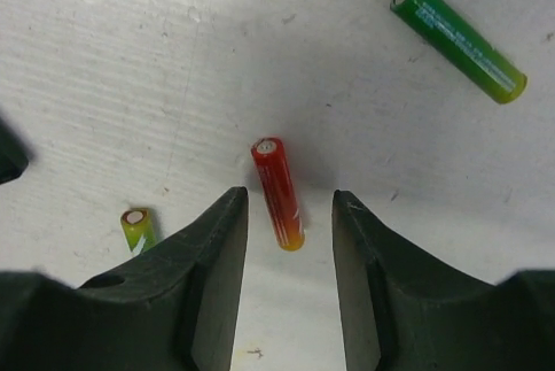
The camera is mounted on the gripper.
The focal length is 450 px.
How long is a straight line from the fingertips to the orange-red battery at [277, 193], in cm? Tell me briefly.
Answer:
0.4 centimeters.
